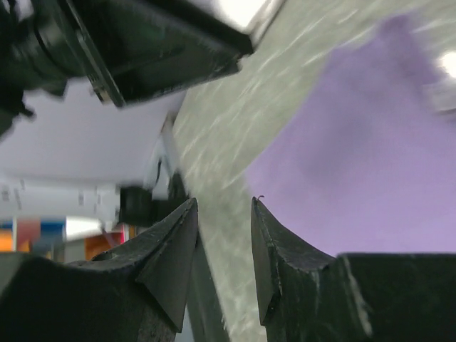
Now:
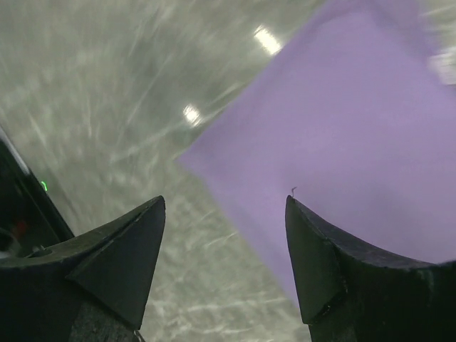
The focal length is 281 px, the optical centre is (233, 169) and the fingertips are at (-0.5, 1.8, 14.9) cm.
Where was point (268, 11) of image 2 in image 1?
[312, 70]
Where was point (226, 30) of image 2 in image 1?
[287, 90]
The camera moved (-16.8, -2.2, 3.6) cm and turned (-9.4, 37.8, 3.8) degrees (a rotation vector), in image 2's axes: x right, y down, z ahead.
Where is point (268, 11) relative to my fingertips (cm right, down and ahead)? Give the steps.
Same point in image 1: (312, 70)
Lens distortion: small
Without the rotation = (312, 70) rotated by (9.4, -37.8, -3.8) degrees = (107, 8)
Parallax in x = 107 - 268 = -161 px
Pixels from centre = 107 - 233 = -126 px
Depth = (focal length · move right - pixels from centre · move ahead) / parallax = (281 · (-16.8) - (-126) · 3.6) / (-161) = (-4720.8 - (-453.6)) / (-161) = -4267.2 / (-161) = 26.5 cm
Right of the camera ≈ 3.3 cm
Down from the camera ≈ -15.1 cm
Offset = (right, down, depth) - fingertips = (3.3, -15.1, 26.5) - (-0.5, 1.8, 14.9) = (3.8, -16.9, 11.6) cm
Would the fingertips close on that exact spot? no
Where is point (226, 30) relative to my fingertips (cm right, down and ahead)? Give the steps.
Same point in image 1: (287, 90)
Lens distortion: small
Without the rotation = (287, 90) rotated by (9.4, -37.8, -3.8) degrees = (78, 26)
Parallax in x = 78 - 226 = -148 px
Pixels from centre = 78 - 233 = -155 px
Depth = (focal length · move right - pixels from centre · move ahead) / parallax = (281 · (-16.8) - (-155) · 3.6) / (-148) = (-4720.8 - (-558)) / (-148) = -4162.8 / (-148) = 28.1 cm
Right of the camera = (x - centre x) · depth / focal length = (226 - 233) · 28.1 / 281 = -0.7 cm
Down from the camera = (y - centre y) · depth / focal length = (30 - 169) · 28.1 / 281 = -13.9 cm
Offset = (right, down, depth) - fingertips = (-0.7, -13.9, 28.1) - (-0.5, 1.8, 14.9) = (-0.2, -15.7, 13.2) cm
Would the fingertips close on that exact spot? no
